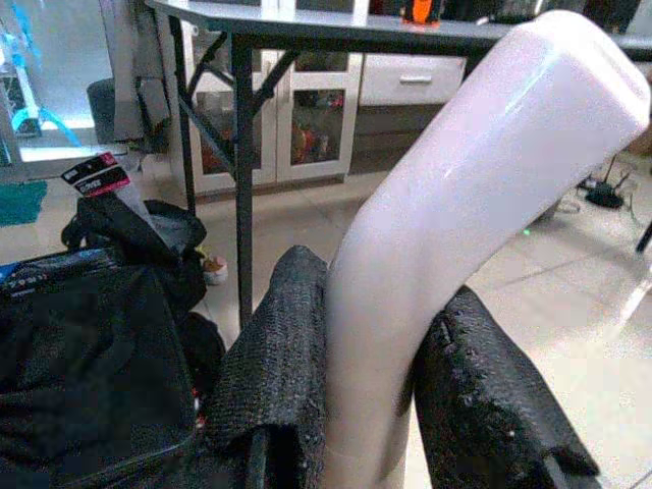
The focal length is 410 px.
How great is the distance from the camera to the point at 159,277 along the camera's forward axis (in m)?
0.86

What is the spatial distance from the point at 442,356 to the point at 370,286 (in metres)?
0.02

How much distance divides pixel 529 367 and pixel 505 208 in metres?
0.03

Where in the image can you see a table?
[336, 26]

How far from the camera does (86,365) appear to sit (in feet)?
1.93

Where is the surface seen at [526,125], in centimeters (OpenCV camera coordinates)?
(3.0, -1.7, 6.2)

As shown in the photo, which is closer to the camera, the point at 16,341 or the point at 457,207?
the point at 457,207

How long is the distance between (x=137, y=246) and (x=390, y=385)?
85.7cm

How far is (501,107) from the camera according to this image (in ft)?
0.20

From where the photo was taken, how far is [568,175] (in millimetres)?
65

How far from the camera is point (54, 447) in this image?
48.0 centimetres

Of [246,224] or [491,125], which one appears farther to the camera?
[246,224]

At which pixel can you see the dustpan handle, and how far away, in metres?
(464,223), 0.065 metres

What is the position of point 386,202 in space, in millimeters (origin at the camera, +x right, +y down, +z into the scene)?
(10, -7, 71)

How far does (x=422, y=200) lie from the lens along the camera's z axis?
0.220 ft

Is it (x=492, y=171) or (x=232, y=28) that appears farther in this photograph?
(x=232, y=28)

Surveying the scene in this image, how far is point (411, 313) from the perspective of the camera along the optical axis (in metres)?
0.07

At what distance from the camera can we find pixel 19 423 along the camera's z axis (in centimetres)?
48.9

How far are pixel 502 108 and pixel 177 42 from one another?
3.557 feet
